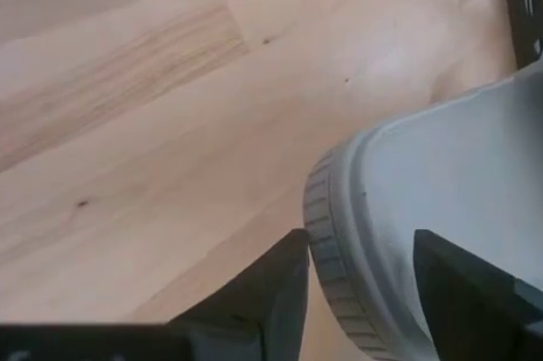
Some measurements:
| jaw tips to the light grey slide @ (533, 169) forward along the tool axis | 6.7 cm |
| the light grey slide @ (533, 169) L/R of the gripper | right |
